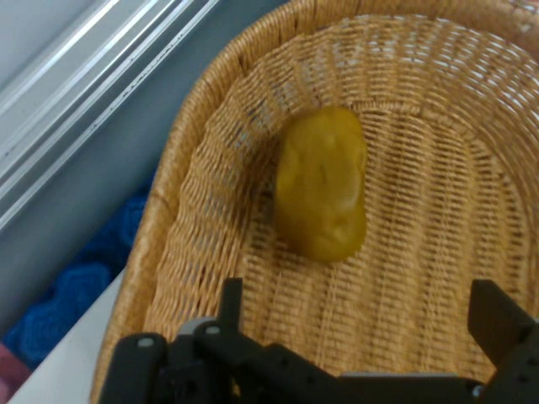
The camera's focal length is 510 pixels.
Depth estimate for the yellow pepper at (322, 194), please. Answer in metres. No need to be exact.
0.28m

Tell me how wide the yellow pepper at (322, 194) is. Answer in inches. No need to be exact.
2in

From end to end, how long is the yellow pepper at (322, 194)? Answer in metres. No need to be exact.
0.09m

